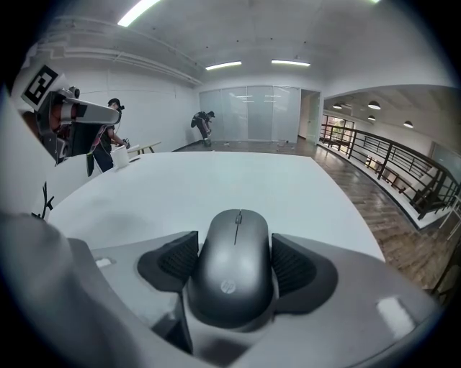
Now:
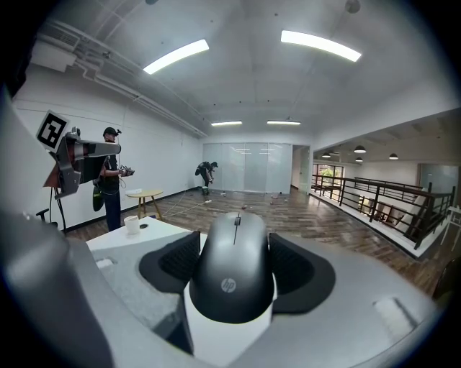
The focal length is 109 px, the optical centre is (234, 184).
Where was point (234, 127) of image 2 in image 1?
[233, 70]
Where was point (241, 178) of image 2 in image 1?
[244, 127]
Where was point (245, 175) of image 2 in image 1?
[249, 123]
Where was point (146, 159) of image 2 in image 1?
[140, 118]
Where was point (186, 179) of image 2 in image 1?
[184, 132]
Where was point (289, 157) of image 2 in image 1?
[298, 103]
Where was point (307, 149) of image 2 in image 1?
[317, 96]
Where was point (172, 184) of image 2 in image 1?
[172, 140]
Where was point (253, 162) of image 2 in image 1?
[257, 108]
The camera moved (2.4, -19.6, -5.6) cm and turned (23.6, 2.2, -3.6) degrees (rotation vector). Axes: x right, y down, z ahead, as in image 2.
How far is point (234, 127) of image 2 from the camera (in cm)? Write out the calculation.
In image 1: (233, 70)
Lens distortion: too large to triangulate
Estimated depth ≈ 453.8 cm
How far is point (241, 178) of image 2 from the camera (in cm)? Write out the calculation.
In image 1: (244, 127)
Lens distortion: small
Corrected for the turn = (244, 127) rotated by (-23.6, -2.2, 3.6) degrees = (241, 177)
Parallax in y = 177 − 178 = -1 px, too small to triangulate
Estimated depth ≈ 476.1 cm
